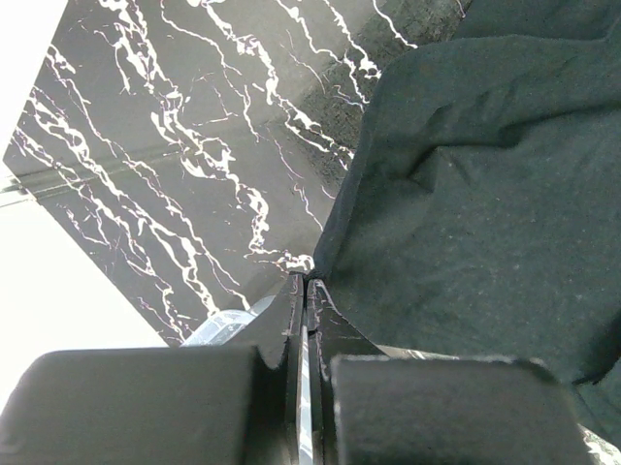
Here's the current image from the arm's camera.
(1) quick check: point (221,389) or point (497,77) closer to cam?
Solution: point (221,389)
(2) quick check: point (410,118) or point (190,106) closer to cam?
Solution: point (410,118)
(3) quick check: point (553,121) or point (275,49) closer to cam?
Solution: point (553,121)
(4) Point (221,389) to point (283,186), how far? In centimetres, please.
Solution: 31.8 centimetres
